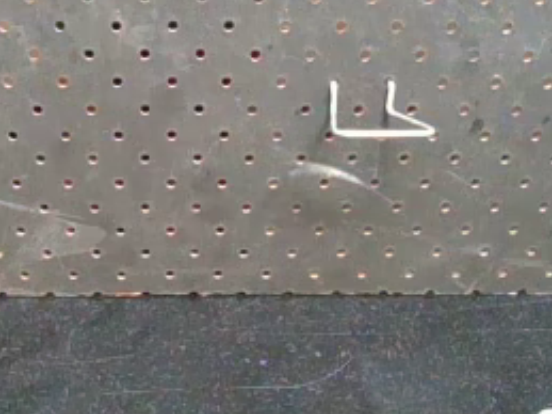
estimated depth of point (150, 372) ... 32 centimeters
distant one of point (501, 259), point (58, 5) ... point (501, 259)
camera range to point (258, 325) ... 36 centimeters
point (160, 242) range from camera ... 36 centimeters
point (303, 75) z-depth ... 34 centimeters
point (286, 169) depth (from camera) ... 35 centimeters
measured distance point (501, 259) to point (303, 75) ... 15 centimeters
